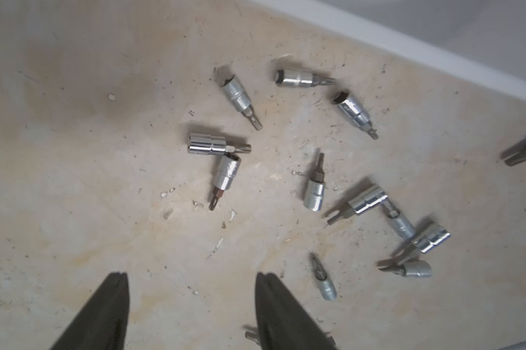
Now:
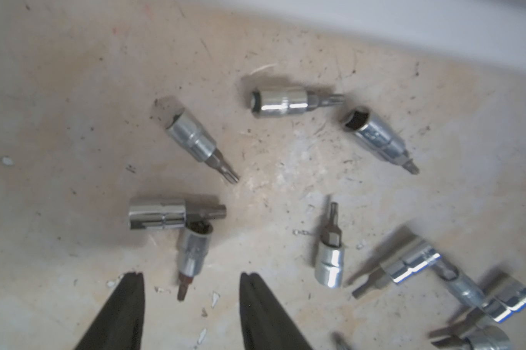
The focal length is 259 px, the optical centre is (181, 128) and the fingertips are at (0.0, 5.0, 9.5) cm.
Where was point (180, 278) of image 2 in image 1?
[214, 193]
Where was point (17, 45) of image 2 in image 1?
[134, 21]
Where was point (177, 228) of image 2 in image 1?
[217, 156]
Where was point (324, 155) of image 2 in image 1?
[318, 120]
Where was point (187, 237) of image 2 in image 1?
[224, 162]
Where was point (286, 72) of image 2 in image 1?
[300, 59]
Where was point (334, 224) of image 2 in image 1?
[320, 167]
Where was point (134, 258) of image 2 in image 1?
[183, 178]
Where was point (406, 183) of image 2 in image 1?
[370, 146]
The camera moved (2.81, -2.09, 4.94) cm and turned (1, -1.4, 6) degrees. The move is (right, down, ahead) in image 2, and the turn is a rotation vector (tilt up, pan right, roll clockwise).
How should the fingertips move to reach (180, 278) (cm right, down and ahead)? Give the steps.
Same point in image 1: (214, 193)
Lens distortion: small
Without the rotation = (214, 193) rotated by (-1, 1.4, -6) degrees = (228, 194)
Parallax in y = 194 − 278 = -84 px
Pixels from centre = 194 − 128 = 66 px
Depth = (focal length × move down − pixels from centre × move ahead) / parallax = (259 × (-2.09) − 66 × 4.94) / (-84) = (-541.31 − 326.04) / (-84) = -867.35 / (-84) = 10.3 cm
Right of the camera ≈ 0.0 cm
Down from the camera ≈ 5.6 cm
Offset = (right, down, depth) − fingertips = (0.0, 5.6, 10.3) − (0.0, 5.0, 9.5) = (0.0, 0.6, 0.8) cm
Is that point where the fingertips would close? yes
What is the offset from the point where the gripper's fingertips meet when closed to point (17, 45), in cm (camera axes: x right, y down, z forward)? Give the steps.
Same point in image 1: (134, 21)
Lens distortion: small
Without the rotation = (134, 21) rotated by (-1, 1.4, -6) degrees = (130, 32)
Parallax in x = 130 − 17 = 113 px
Pixels from centre = 130 − 181 = -51 px
Depth = (focal length × move right − pixels from centre × move ahead) / parallax = (259 × 2.81 − (-51) × 4.94) / 113 = (727.79 − (-251.94)) / 113 = 979.73 / 113 = 8.7 cm
Right of the camera ≈ -5.5 cm
Down from the camera ≈ -2.6 cm
Offset = (right, down, depth) − fingertips = (-5.5, -2.6, 8.7) − (0.0, 5.0, 9.5) = (-5.5, -7.6, -0.8) cm
Is that point where the fingertips would close? no
